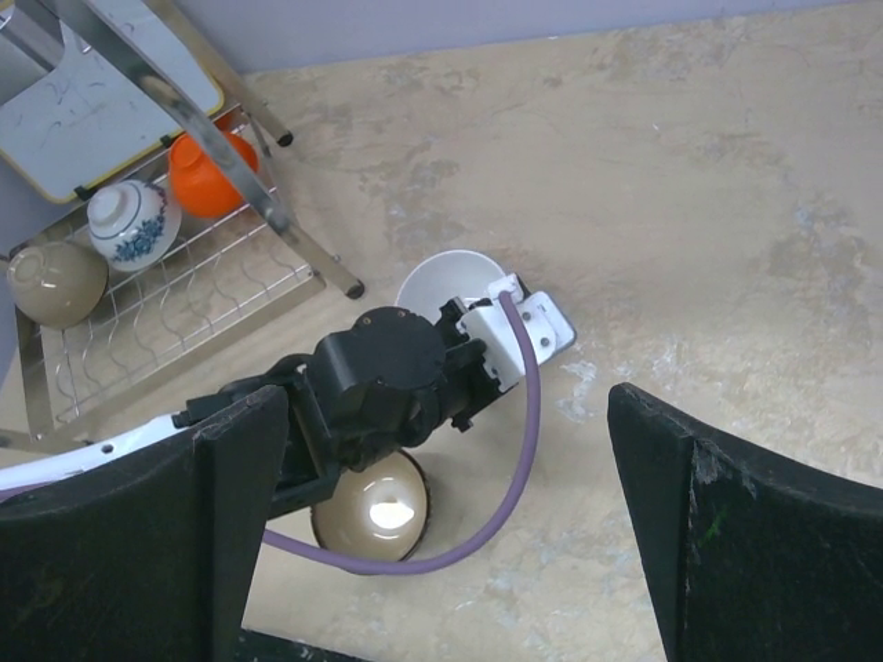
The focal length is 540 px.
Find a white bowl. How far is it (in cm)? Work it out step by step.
Location: (133, 214)
Endpoints: (99, 252), (166, 190)
Apparent span = √((166 − 99)² + (252 − 190)²) = 91 px
Physical span ≈ 10.5 cm
Depth = focal length × physical span ÷ apparent span = 540 × 10.5 ÷ 91 = 62.3 cm
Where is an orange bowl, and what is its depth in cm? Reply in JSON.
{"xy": [203, 192], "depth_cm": 61.2}
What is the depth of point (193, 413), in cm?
30.7
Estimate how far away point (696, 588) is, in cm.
9.5
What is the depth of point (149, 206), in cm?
62.6
